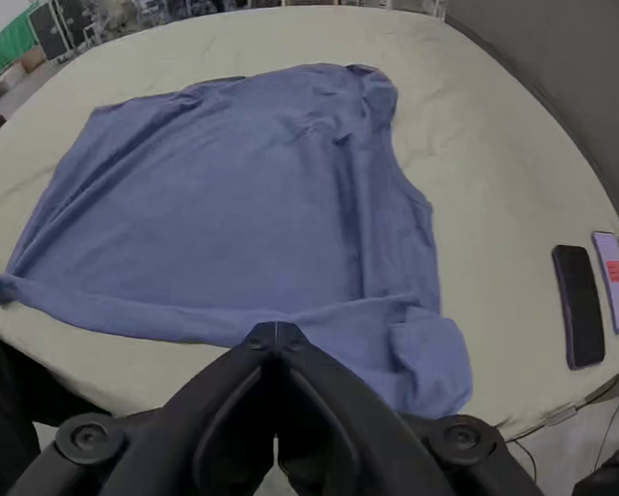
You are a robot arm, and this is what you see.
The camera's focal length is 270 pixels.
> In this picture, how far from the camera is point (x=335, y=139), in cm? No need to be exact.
38 centimeters.
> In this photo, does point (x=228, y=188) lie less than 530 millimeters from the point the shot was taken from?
Yep.
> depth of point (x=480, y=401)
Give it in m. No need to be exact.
0.21 meters.
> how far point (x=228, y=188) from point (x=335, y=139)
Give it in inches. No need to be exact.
7 inches.
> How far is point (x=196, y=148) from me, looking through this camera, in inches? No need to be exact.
15 inches.
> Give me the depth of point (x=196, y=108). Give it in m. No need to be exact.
0.44 meters.
